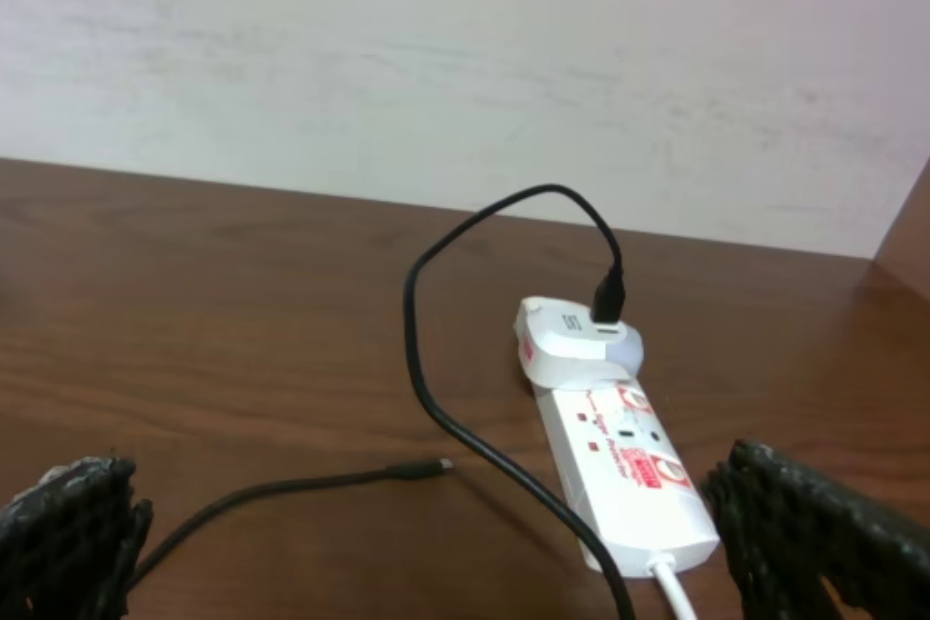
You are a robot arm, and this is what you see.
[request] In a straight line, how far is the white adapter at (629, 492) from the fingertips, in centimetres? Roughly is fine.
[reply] 23 cm
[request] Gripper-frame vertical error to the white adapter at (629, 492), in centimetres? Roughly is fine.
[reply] down 14 cm
